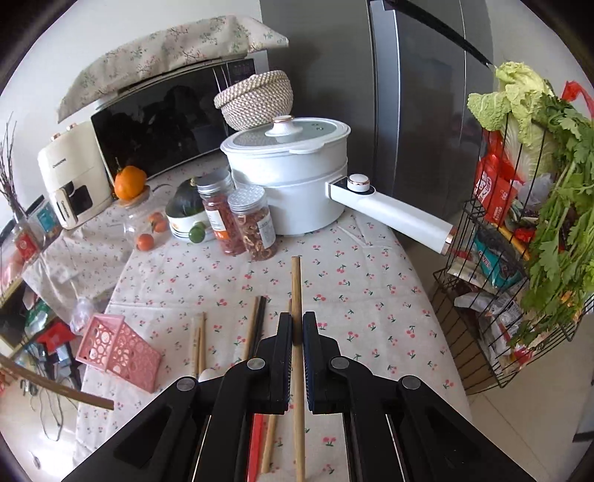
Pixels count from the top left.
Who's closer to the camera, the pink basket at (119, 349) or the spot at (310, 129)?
pink basket at (119, 349)

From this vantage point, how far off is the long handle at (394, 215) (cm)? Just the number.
28.9

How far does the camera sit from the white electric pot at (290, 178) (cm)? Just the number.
32.8

